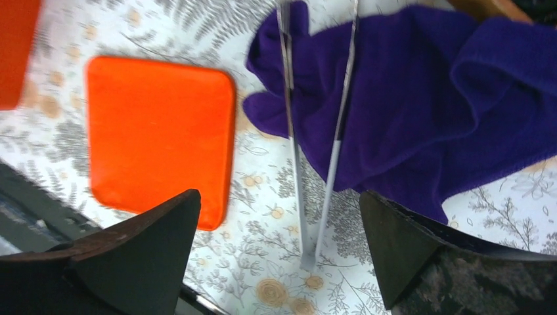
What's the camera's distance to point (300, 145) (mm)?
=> 265 mm
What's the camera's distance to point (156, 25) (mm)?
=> 304 mm
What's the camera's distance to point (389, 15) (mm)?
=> 238 mm
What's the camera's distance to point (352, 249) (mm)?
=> 309 mm
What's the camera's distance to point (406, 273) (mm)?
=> 95 mm
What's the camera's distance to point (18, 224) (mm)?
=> 413 mm
